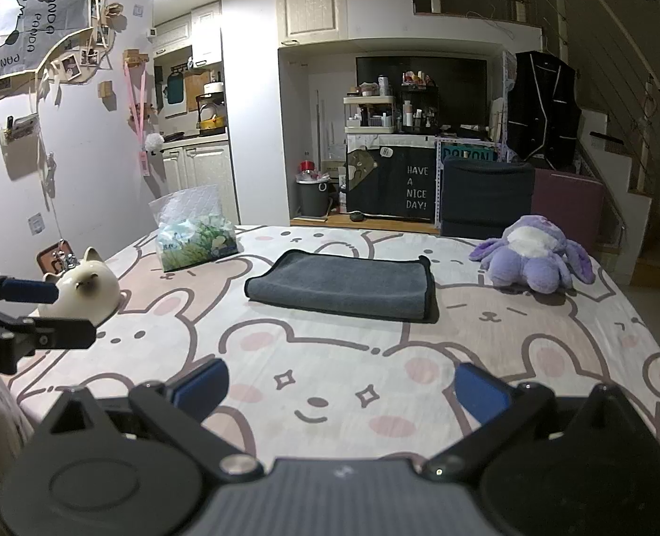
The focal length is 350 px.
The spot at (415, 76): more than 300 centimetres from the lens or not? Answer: Nope
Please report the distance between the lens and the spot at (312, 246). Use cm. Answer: Approx. 77.8 centimetres
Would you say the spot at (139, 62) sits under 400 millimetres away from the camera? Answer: Nope
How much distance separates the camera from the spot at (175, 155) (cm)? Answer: Approx. 260.2 centimetres
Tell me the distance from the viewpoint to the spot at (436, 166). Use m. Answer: Approx. 2.115 metres
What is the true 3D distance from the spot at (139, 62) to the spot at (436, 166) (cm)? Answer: Approx. 178.9 centimetres
